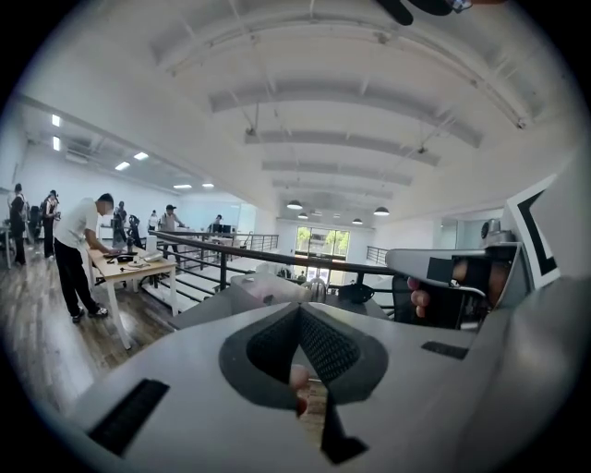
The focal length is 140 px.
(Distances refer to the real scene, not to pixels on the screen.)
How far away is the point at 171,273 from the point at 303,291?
1.503 meters

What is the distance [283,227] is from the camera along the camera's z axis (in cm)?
749.1

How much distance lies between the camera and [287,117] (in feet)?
8.364

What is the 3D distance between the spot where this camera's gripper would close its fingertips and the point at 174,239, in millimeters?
2041

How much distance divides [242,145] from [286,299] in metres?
4.176

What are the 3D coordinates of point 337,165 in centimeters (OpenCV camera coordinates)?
(140.6, -238.8, 444.2)

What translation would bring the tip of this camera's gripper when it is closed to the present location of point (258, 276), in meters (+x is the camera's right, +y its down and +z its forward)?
(-0.229, 0.187, 0.651)

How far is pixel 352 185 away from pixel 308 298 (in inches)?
220.17

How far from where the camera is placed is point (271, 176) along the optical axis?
553.2 centimetres

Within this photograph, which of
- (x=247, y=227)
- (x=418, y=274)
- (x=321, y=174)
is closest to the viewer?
(x=418, y=274)

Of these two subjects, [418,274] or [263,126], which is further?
[263,126]

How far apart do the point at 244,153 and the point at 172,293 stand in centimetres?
390.7

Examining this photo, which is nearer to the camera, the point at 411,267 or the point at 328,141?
the point at 411,267

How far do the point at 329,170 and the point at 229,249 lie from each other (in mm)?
4405

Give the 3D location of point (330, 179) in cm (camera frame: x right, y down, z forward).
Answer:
(128.7, -213.4, 511.5)

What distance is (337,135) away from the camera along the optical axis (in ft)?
9.918

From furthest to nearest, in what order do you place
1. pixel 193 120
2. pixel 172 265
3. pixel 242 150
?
pixel 242 150
pixel 193 120
pixel 172 265

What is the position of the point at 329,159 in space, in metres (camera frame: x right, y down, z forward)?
(1.043, -2.436, 4.124)

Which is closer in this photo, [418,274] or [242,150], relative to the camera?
[418,274]

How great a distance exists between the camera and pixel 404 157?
9.730 feet

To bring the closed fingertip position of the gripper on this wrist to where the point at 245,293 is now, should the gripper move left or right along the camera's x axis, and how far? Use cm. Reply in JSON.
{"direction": "left", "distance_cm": 22.1}

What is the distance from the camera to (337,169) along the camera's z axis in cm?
452.5

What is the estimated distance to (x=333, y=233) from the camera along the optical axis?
23.673ft

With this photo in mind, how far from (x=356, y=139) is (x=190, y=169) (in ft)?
12.410

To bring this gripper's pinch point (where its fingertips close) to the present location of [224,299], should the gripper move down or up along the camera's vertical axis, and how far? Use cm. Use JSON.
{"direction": "down", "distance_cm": 36.6}

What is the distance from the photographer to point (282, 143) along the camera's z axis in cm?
348.0

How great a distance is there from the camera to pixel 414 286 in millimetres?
133
